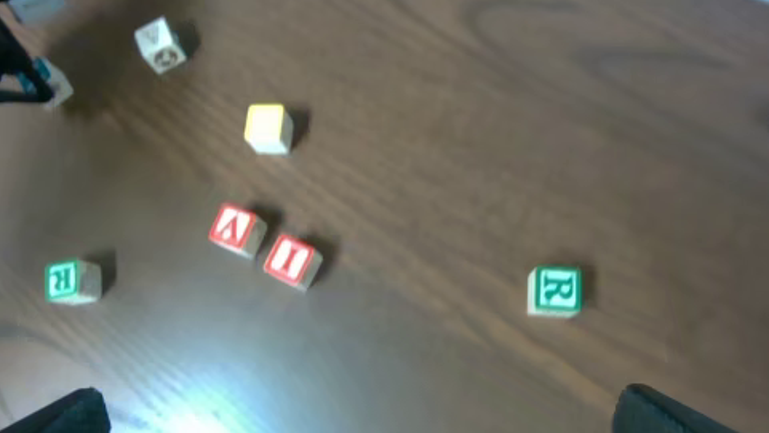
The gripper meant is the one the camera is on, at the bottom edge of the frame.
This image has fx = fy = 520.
Robot, is the green cube near <72, 275> under 30 centimeters from your finger tips? Answer yes or no.
=> No
Is the block near <555, 280> inside 20 centimeters of the manipulator's finger tips? Answer yes or no.
=> No
